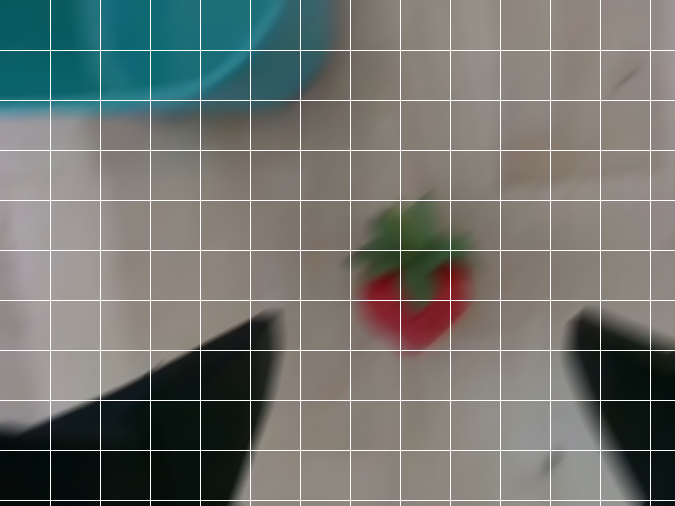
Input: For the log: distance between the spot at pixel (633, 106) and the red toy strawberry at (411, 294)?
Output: 8.7 cm.
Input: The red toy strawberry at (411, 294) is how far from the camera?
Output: 11.6 cm.
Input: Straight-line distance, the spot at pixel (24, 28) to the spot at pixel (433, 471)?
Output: 19.3 cm.
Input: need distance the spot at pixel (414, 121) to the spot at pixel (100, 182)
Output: 11.5 cm.
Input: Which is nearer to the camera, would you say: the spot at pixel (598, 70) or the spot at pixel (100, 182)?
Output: The spot at pixel (598, 70).
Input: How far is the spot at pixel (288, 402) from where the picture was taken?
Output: 16.7 cm.
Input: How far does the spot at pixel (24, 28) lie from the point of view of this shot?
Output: 14.3 cm.
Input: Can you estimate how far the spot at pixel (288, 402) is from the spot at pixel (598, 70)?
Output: 14.9 cm.
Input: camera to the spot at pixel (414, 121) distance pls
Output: 14.1 cm.
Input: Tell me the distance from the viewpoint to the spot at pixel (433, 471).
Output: 15.7 cm.
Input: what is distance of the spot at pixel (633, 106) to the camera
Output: 12.4 cm.
